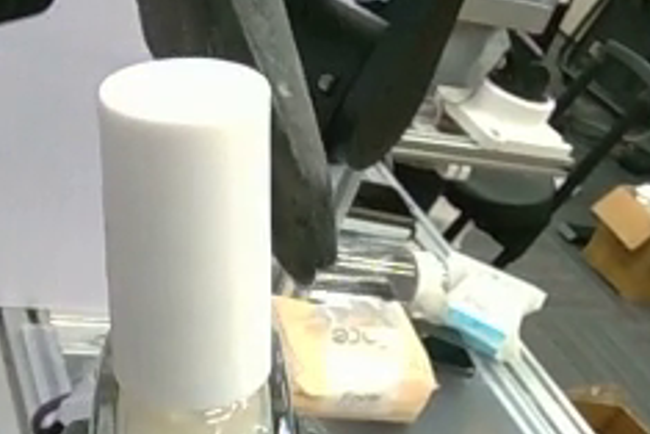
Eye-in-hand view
How long is the white cap near (183, 123) in reality? A rough figure will do.
Answer: approximately 0.03 m
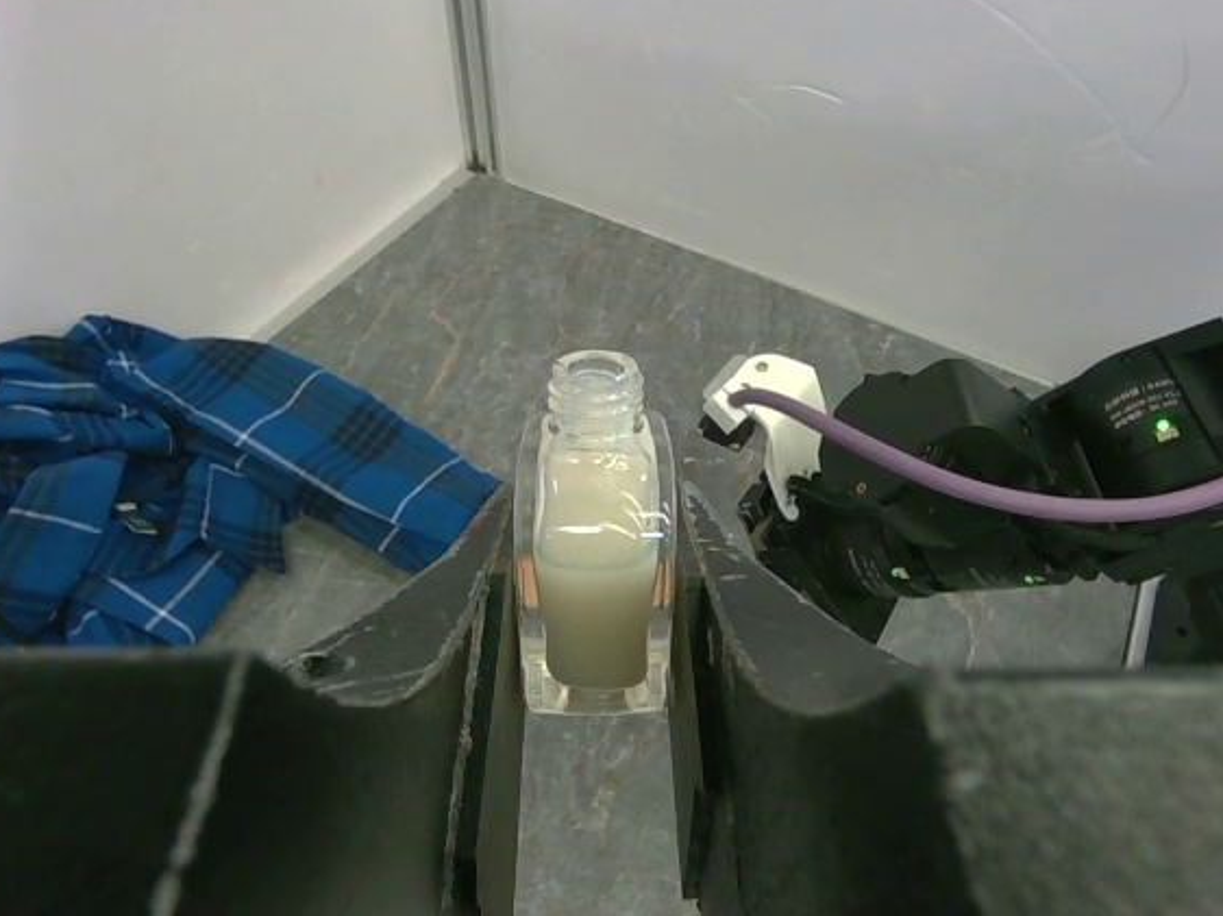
How long is the bottle in reality? A rough figure will do.
Answer: approximately 0.05 m
